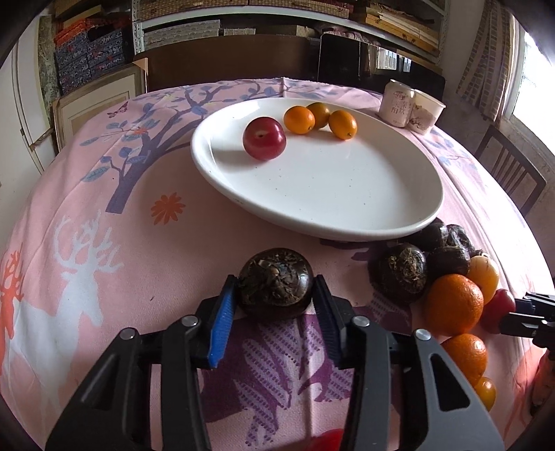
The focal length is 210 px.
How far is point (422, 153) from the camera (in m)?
0.199
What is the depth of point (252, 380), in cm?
9.2
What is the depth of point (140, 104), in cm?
33.5
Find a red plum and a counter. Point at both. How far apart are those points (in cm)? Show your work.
Red plum: pixel (264, 138), depth ≈ 17.3 cm
Counter: pixel (139, 243), depth ≈ 14.0 cm
Gap in the image plane ≈ 13.0 cm
Depth gap = 17.3 − 14.0 = 3.3 cm
Distance = √(gap in the image plane² + depth gap²) = √(13.0² + 3.3²) = 13.4 cm
